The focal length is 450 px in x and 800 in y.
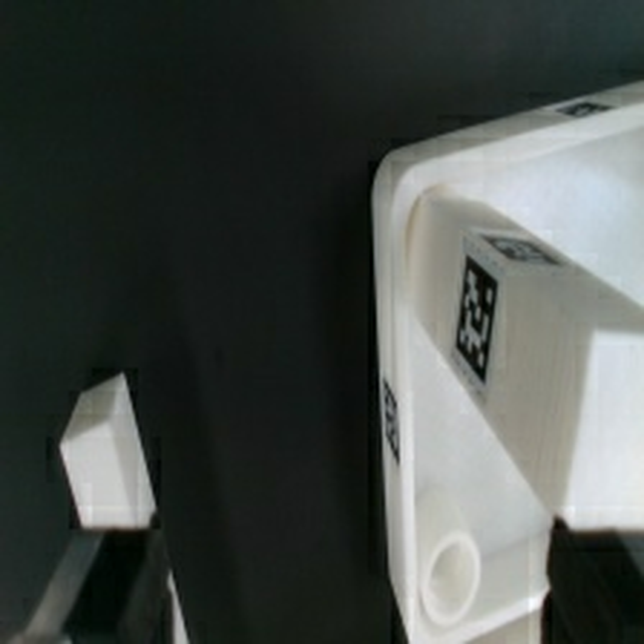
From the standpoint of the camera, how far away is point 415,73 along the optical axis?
22.2cm

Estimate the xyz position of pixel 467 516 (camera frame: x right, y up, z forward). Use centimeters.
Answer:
(8.4, -6.7, 27.1)

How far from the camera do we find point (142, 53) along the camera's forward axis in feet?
0.646

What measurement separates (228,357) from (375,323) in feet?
0.252

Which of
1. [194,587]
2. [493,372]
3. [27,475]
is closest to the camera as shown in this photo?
[493,372]

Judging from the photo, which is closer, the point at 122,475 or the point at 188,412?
the point at 122,475

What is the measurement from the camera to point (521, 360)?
14.3cm

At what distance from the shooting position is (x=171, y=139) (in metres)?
0.206

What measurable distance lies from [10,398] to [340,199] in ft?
0.538

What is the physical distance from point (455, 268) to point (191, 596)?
17.1 cm

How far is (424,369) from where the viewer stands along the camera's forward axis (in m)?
0.248

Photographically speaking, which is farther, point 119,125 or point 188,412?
point 188,412

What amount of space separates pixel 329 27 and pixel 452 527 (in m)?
0.160

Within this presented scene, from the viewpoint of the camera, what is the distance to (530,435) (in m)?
0.140

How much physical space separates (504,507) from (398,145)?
0.468 feet

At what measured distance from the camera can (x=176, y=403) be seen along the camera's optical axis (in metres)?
0.228

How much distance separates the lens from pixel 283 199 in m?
0.221

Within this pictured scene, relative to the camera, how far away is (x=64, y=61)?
19.2 centimetres

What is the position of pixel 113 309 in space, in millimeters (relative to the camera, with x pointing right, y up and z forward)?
(-100, 2, 214)

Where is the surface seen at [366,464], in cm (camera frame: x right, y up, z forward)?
(2.2, -4.7, 25.5)

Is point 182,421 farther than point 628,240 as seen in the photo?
No

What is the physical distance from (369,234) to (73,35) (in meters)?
0.141

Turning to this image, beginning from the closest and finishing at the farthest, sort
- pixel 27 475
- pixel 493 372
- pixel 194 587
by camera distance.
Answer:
pixel 493 372 < pixel 27 475 < pixel 194 587
